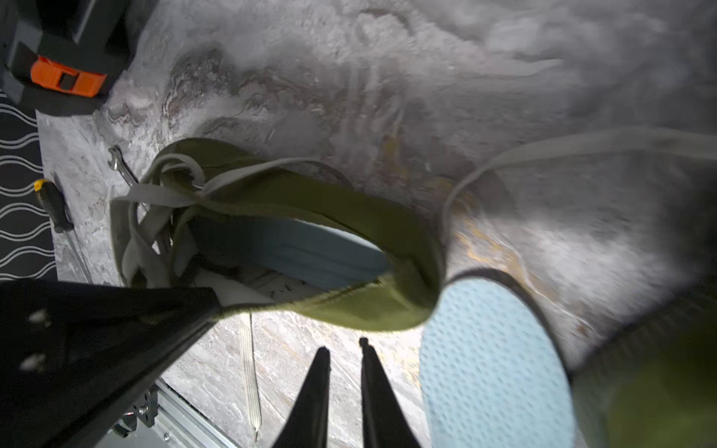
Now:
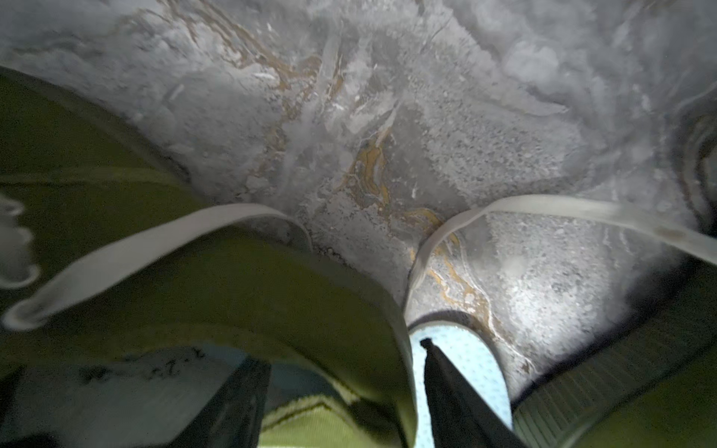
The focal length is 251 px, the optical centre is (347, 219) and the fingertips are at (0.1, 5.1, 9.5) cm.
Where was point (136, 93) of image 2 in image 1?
[253, 140]
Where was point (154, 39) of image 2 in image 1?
[260, 107]
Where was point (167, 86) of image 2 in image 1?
[267, 132]
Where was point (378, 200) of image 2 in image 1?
[400, 178]
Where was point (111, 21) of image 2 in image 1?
[240, 105]
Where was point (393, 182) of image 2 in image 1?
[409, 161]
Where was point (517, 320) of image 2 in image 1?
[557, 275]
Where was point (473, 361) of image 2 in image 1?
[509, 315]
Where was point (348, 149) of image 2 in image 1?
[374, 143]
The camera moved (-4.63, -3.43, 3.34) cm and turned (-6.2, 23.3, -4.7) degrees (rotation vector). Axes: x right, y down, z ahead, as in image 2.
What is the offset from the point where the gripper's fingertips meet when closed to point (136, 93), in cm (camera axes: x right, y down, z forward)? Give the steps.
Same point in image 1: (253, 140)
Lens distortion: small
Corrected for the turn = (253, 140) rotated by (6.2, -23.3, 4.7) degrees = (108, 64)
Disparity in y = 64 - 93 = -29 px
Pixels from centre = 64 - 219 = -155 px
Depth = (focal length * move down - pixels from centre * move ahead) / disparity = (251 * (-3.43) - (-155) * 3.34) / (-29) = (-860.93 - (-517.7)) / (-29) = -343.23 / (-29) = 11.8 cm
Right of the camera: about -9.9 cm
Down from the camera: about -5.5 cm
From the fingertips = (right, down, depth) - fingertips = (-9.9, -5.5, 11.8) - (0.1, 5.1, 9.5) = (-10.0, -10.6, 2.3) cm
Would closing now pinch that exact spot? no
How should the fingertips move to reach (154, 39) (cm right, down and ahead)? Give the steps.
Same point in image 1: (260, 107)
Lens distortion: small
Corrected for the turn = (260, 107) rotated by (6.2, -23.3, 4.7) degrees = (121, 20)
Disparity in x = 121 - 154 = -33 px
Pixels from centre = 121 - 347 = -226 px
Depth = (focal length * move right - pixels from centre * move ahead) / disparity = (251 * (-4.63) - (-226) * 3.34) / (-33) = (-1162.13 - (-754.84)) / (-33) = -407.29 / (-33) = 12.3 cm
Right of the camera: about -9.5 cm
Down from the camera: about -8.3 cm
From the fingertips = (right, down, depth) - fingertips = (-9.5, -8.3, 12.3) - (0.1, 5.1, 9.5) = (-9.6, -13.4, 2.8) cm
Would closing now pinch that exact spot? no
